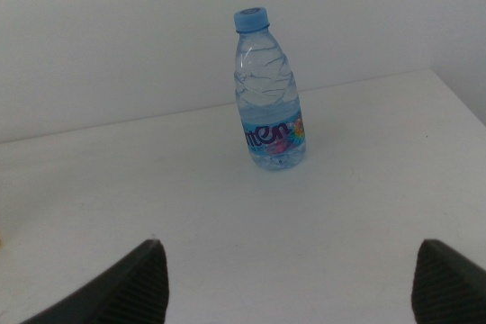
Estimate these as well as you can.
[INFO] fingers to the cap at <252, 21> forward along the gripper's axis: 30 centimetres
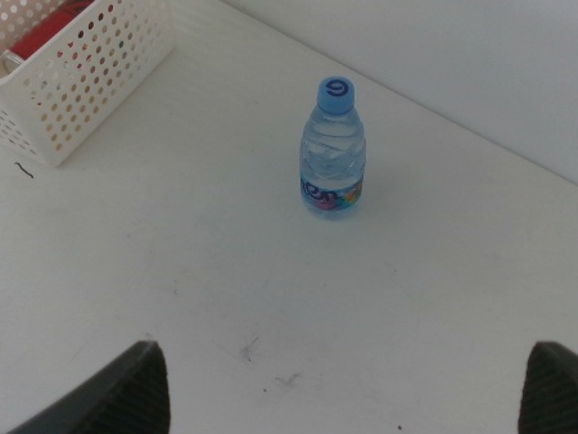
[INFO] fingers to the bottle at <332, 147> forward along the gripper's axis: 43 centimetres
